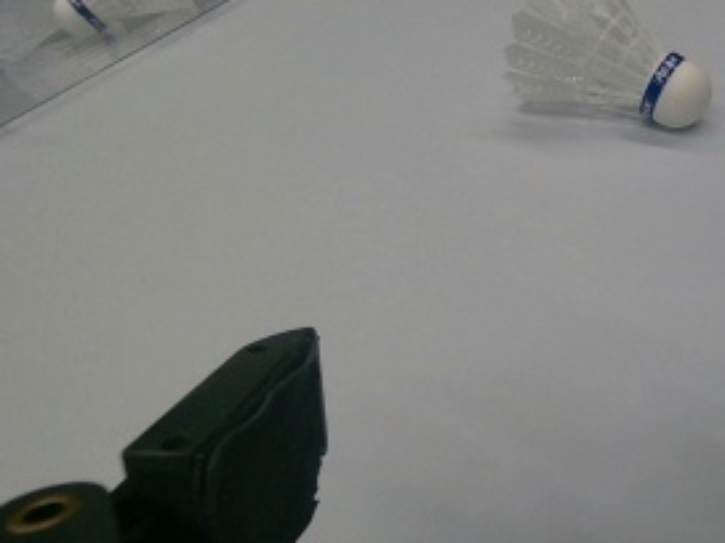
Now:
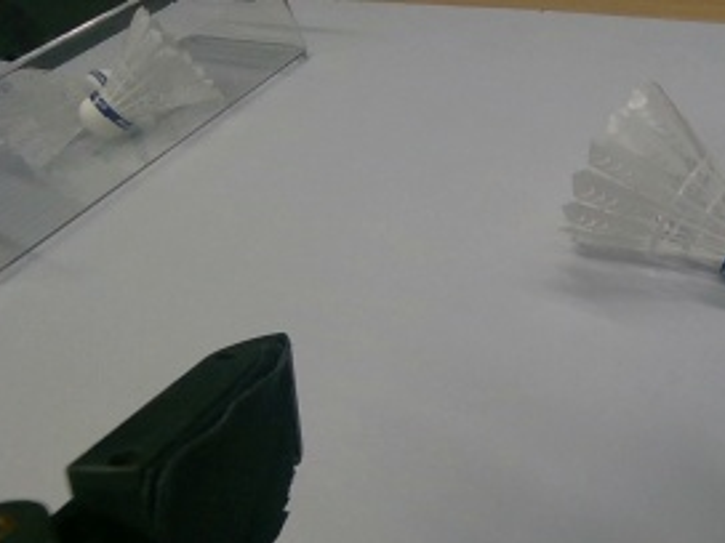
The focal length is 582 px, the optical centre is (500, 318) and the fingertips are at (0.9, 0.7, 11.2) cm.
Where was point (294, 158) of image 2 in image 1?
[264, 52]
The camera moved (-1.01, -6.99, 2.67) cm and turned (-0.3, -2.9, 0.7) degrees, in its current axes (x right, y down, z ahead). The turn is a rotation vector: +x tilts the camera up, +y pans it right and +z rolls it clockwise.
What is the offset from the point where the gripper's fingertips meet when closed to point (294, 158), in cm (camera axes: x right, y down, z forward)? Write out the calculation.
In image 1: (264, 52)
Lens distortion: small
With the camera's turn undone = (264, 52) rotated by (0.3, 2.9, -0.7) degrees = (294, 56)
Shift in y = 56 - 158 = -102 px
Pixels from centre = 56 - 318 = -262 px
Depth = (focal length * move down - pixels from centre * move ahead) / shift = (582 * (-6.99) - (-262) * 2.67) / (-102) = (-4068.18 - (-699.54)) / (-102) = -3368.64 / (-102) = 33.0 cm
Right of the camera = (x - centre x) * depth / focal length = (294 - 500) * 33.0 / 582 = -11.7 cm
Down from the camera = (y - centre y) * depth / focal length = (158 - 318) * 33.0 / 582 = -9.1 cm
From the fingertips = (right, down, depth) - fingertips = (-11.7, -9.1, 33.0) - (0.9, 0.7, 11.2) = (-12.6, -9.8, 21.8) cm
If I closed now, would that point be between the fingertips? no
